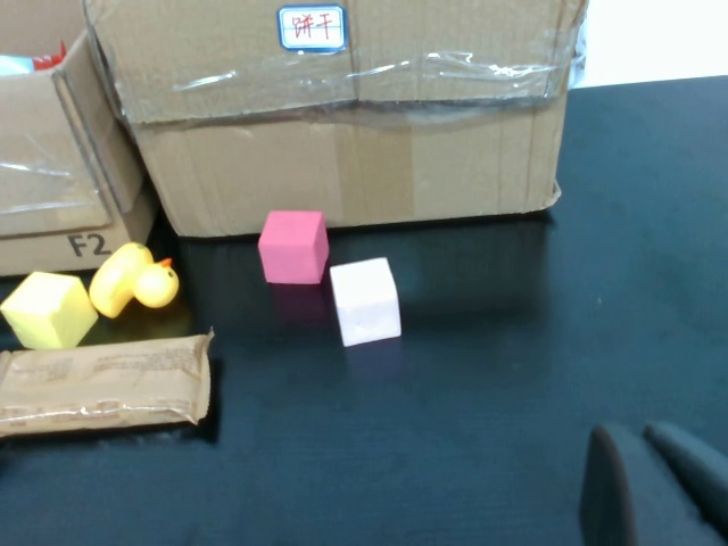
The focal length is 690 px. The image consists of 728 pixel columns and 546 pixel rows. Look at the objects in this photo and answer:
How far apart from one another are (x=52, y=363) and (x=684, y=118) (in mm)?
522

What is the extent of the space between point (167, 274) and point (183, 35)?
151 millimetres

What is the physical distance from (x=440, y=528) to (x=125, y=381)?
0.195m

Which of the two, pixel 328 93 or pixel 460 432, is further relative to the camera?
pixel 328 93

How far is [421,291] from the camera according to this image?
0.458 m

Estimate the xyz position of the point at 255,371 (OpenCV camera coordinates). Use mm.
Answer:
(-64, 50, 417)

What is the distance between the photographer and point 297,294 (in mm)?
467

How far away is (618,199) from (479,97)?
0.152 meters

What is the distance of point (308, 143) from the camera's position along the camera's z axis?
0.465 meters

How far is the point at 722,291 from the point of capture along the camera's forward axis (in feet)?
1.422

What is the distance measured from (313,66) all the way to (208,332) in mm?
179

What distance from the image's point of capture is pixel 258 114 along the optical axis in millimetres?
448

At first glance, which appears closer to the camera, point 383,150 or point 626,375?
point 626,375

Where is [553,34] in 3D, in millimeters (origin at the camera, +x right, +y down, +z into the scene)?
(111, -147, 402)

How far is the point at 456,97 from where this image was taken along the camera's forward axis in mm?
431

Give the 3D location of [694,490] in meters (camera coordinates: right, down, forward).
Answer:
(0.044, 0.027, 0.093)

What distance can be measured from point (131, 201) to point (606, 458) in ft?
1.451

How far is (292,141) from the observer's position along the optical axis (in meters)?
0.463

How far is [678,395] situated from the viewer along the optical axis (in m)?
0.379

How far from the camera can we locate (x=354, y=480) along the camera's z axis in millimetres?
356
